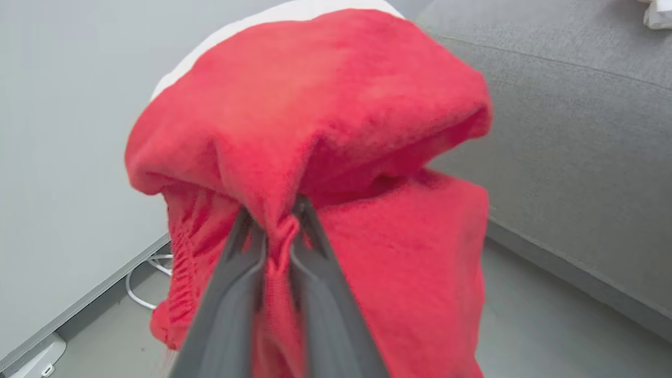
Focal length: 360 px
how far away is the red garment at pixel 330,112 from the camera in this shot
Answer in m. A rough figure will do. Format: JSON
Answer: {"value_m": 0.09}
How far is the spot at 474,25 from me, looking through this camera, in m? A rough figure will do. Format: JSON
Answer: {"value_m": 0.44}
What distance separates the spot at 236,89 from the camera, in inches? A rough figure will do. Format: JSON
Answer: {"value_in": 4}
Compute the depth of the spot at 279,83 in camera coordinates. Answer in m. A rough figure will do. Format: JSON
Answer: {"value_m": 0.10}
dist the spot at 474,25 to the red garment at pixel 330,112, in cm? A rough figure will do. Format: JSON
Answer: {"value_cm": 42}
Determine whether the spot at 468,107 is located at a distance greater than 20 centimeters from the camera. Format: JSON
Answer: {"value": false}
